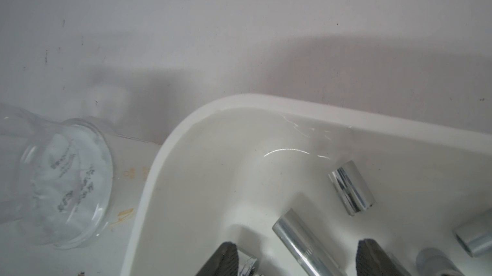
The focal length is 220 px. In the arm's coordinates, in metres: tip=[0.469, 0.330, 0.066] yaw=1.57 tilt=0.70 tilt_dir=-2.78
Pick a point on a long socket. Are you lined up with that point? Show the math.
Long socket: pixel (310, 258)
Where the gripper would land if lowered straight down: (304, 225)
Offset right in the image ≈ 0.003 m
Offset up in the image ≈ -0.015 m
Image right, in the arm's axes = (cos(yaw), sin(yaw)) = (cos(1.57), sin(1.57)) = (0.001, 1.000)
Image up, in the arm's axes = (-sin(yaw), cos(yaw)) = (-1.000, 0.001)
Move = offset right × image right + offset up × image up = 0.003 × (0.001, 1.000) + (-0.015) × (-1.000, 0.001) = (0.015, 0.003) m
New position = tip + move = (0.469, 0.330) + (0.015, 0.003) = (0.484, 0.333) m
Length of the move = √(0.015² + 0.003²) = 0.015 m
Lined up (within 0.02 m)? 0.015 < 0.02, so yes
